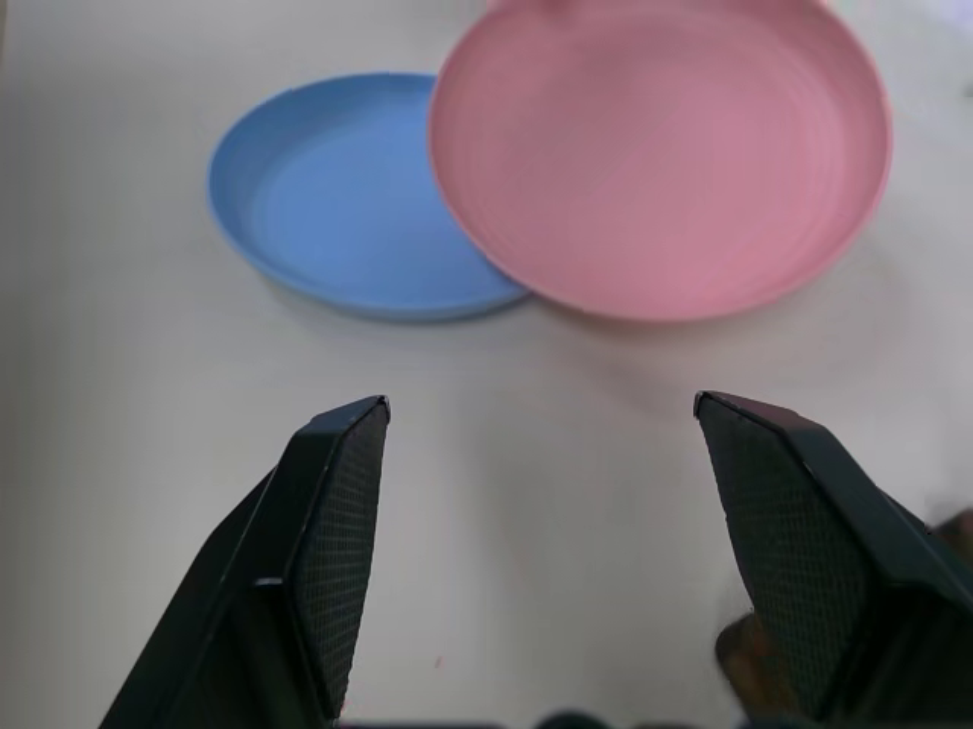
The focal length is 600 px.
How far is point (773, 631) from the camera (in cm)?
7.8
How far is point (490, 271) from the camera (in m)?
0.27
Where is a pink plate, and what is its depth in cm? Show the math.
Location: (602, 181)
Endpoints: (434, 160), (890, 160)
Size in pixels = 890 − 434 = 456 px
Actual size ≈ 19.2 cm
Depth = focal length × actual size ÷ size in pixels = 600 × 19.2 ÷ 456 = 25.3 cm
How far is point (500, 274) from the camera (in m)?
0.27
